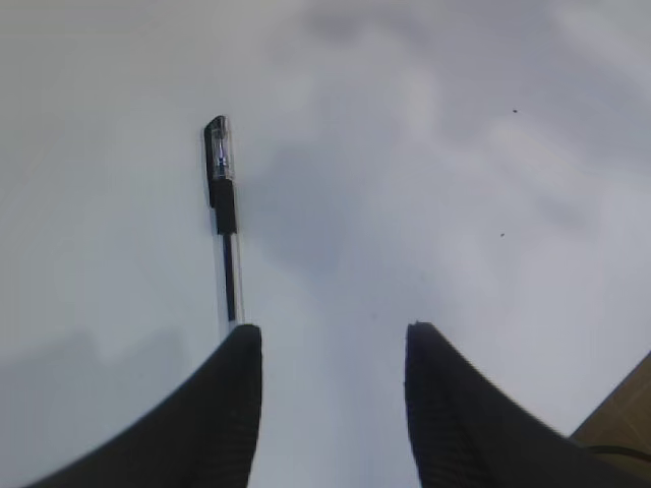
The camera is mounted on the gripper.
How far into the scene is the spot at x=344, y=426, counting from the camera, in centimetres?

Approx. 25.2 centimetres.

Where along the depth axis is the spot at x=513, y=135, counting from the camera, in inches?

Approx. 12.4 inches.

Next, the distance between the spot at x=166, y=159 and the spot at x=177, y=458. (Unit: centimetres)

Approx. 23.2 centimetres.

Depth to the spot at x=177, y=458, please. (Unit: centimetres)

Approx. 6.8 centimetres.

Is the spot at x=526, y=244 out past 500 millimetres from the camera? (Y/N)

N.

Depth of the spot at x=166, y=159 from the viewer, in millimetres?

Approx. 278 millimetres.

